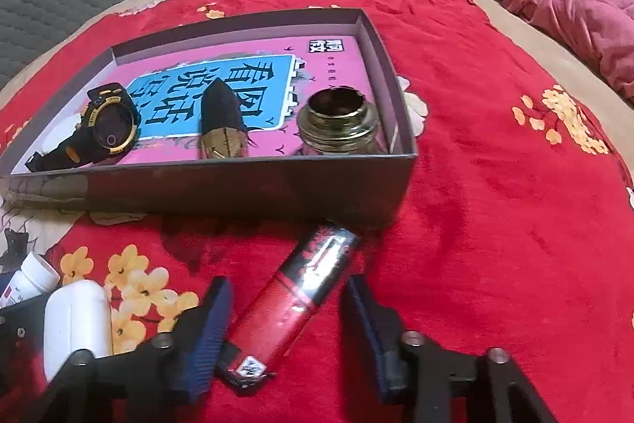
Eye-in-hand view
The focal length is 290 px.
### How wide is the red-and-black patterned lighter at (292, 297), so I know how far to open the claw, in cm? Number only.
2.1

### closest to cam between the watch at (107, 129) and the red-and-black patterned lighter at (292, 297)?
red-and-black patterned lighter

